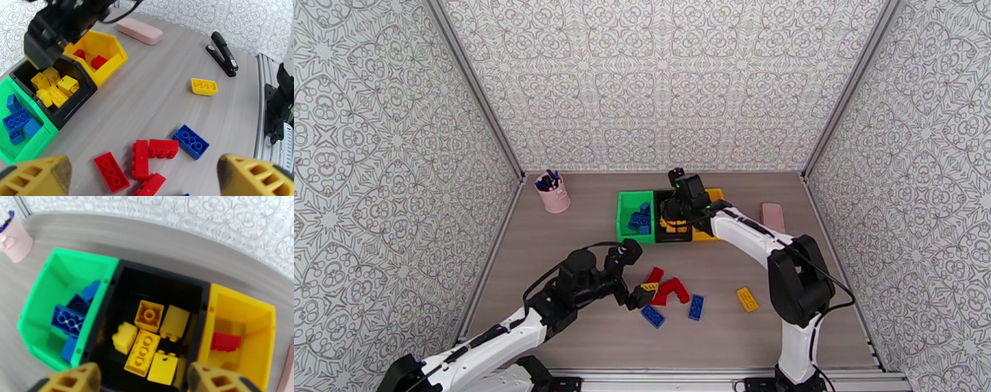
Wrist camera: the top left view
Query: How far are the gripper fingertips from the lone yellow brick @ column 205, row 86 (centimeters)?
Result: It's 32.6 cm.
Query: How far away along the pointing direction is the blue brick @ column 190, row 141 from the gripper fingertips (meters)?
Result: Around 0.149 m forward.
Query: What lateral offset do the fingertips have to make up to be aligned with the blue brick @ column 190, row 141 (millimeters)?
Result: Should be 89 mm right.
